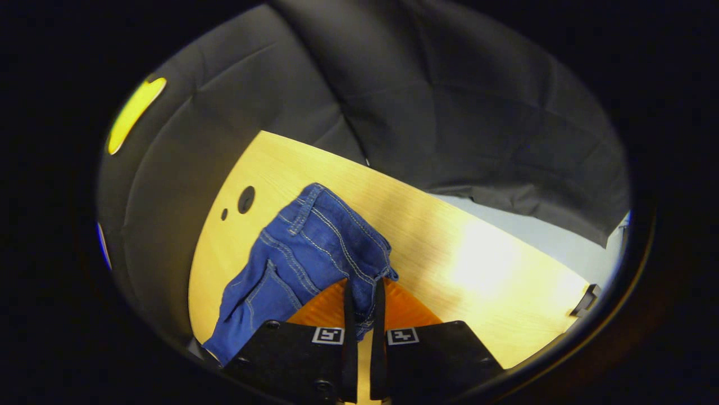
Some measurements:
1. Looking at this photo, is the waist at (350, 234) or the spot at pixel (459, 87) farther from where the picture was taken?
The spot at pixel (459, 87)
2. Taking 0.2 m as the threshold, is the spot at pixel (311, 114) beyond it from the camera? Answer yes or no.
Yes
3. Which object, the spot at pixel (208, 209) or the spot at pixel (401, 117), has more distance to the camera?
The spot at pixel (401, 117)
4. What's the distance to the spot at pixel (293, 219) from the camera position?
0.175 m
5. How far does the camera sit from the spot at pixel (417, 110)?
0.356 m
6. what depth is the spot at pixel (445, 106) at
0.312 m
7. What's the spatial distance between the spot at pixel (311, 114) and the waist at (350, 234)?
0.391 m
